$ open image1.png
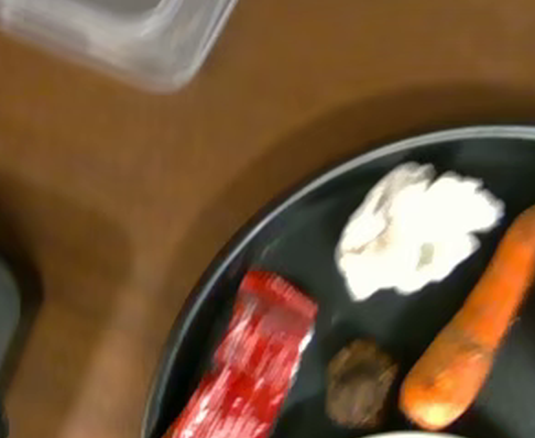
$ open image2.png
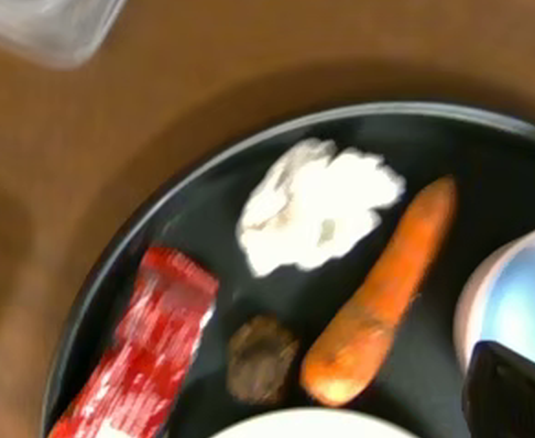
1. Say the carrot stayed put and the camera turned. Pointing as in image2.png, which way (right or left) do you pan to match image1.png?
left
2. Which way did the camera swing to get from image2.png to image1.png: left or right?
left
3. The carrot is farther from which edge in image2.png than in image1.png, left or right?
right
